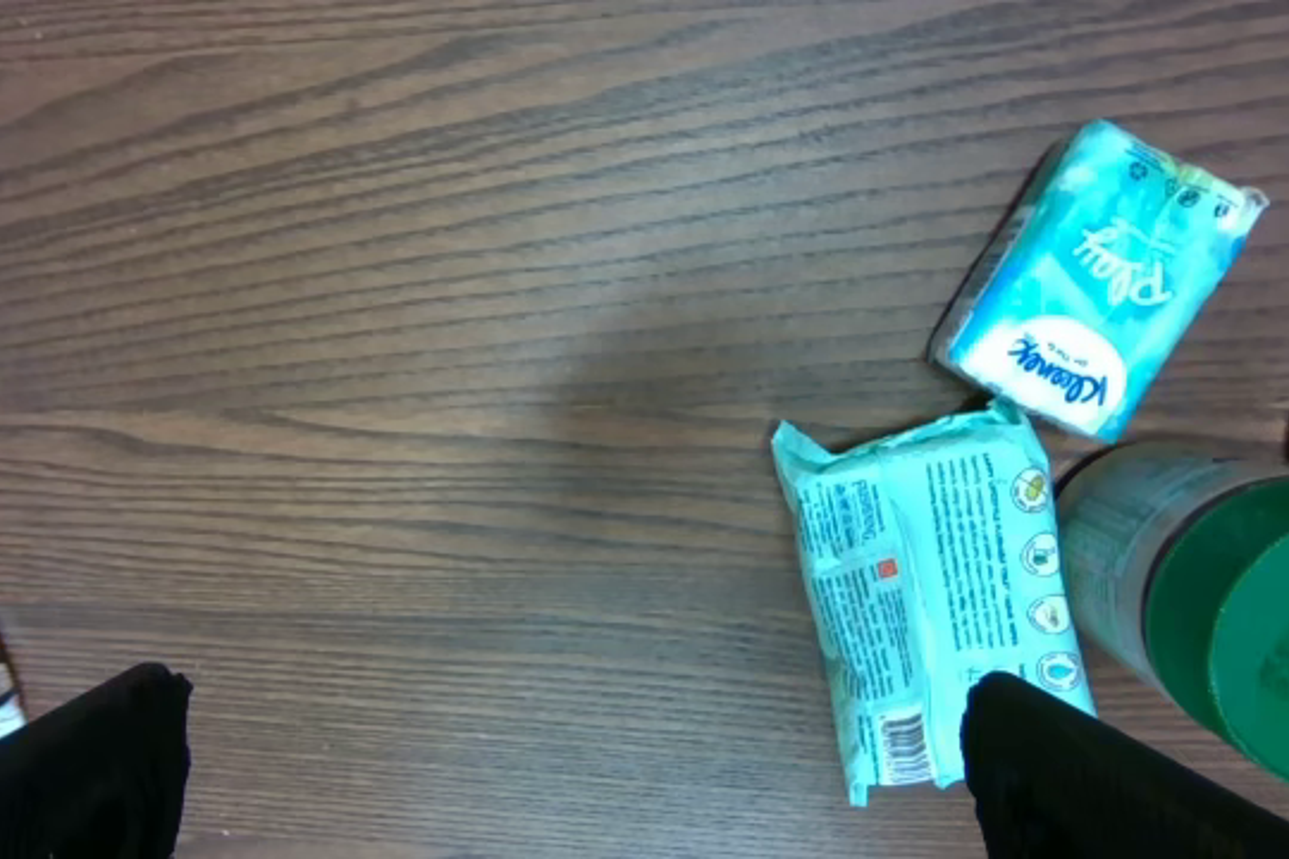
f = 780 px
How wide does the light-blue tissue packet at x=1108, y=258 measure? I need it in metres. 0.053 m
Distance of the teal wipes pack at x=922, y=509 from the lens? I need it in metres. Its depth is about 0.218 m.
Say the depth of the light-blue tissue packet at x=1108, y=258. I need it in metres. The light-blue tissue packet at x=1108, y=258 sits about 0.205 m away.
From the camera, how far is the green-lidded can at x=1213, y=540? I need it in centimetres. Estimated at 17.0 cm.
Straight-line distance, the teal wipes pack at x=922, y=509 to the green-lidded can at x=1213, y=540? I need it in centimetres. Somewhere around 6.6 cm.
